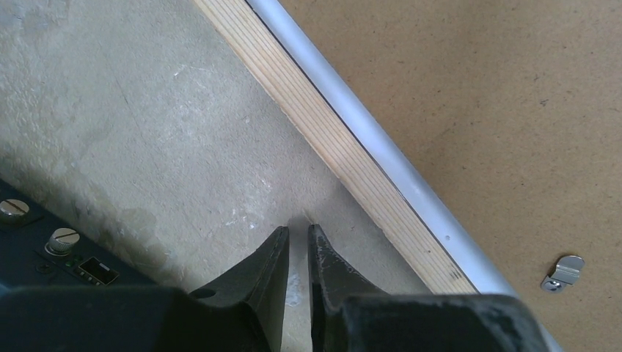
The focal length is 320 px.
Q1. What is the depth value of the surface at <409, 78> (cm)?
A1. 12.7 centimeters

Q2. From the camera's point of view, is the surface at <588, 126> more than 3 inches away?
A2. yep

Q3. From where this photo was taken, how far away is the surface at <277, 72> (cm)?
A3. 11.5 centimeters

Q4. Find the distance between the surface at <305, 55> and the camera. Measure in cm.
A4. 12.1 centimeters

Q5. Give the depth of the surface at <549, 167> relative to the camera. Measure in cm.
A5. 13.1 centimeters

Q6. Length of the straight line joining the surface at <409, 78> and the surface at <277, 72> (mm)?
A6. 53 millimeters

